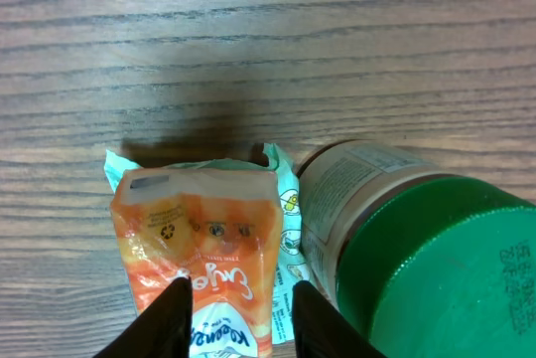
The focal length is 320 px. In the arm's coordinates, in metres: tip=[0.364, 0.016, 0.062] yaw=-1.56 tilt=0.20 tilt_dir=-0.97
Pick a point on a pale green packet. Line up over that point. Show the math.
Pale green packet: pixel (293, 269)
Going straight down, the gripper lands at: (223, 206)
Offset right in the picture: about 0.028 m
Offset up in the picture: about -0.020 m
Picture right, in the arm's axes = (cos(yaw), sin(yaw)) = (cos(-1.56), sin(-1.56)) = (0.011, -1.000)
Picture up, in the arm's axes = (-sin(yaw), cos(yaw)) = (1.000, 0.011)
Move = offset right * picture right + offset up * picture up = 0.028 * (0.011, -1.000) + (-0.020) * (1.000, 0.011) = (-0.020, -0.028) m
Target = tip + move = (0.364, 0.016) + (-0.020, -0.028) = (0.344, -0.012) m
Distance to move = sqrt((-0.020)^2 + (-0.028)^2) = 0.034 m
Lined up already (within 0.02 m)? 0.034 >= 0.02, so no
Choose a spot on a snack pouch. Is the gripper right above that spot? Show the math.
Snack pouch: pixel (199, 217)
Going straight down, the gripper lands at: (223, 206)
Offset right in the picture: about -0.012 m
Offset up in the picture: about 0.018 m (as if seen from straight overhead; perspective puts the point's pixel below the landing spot)
Picture right, in the arm's axes = (cos(yaw), sin(yaw)) = (cos(-1.56), sin(-1.56)) = (0.011, -1.000)
Picture up, in the arm's axes = (-sin(yaw), cos(yaw)) = (1.000, 0.011)
Move = offset right * picture right + offset up * picture up = -0.012 * (0.011, -1.000) + 0.018 * (1.000, 0.011) = (0.018, 0.012) m
Target = tip + move = (0.364, 0.016) + (0.018, 0.012) = (0.382, 0.028) m
Distance to move = sqrt(0.018^2 + 0.012^2) = 0.022 m
Lined up (within 0.02 m)? 0.022 >= 0.02, so no
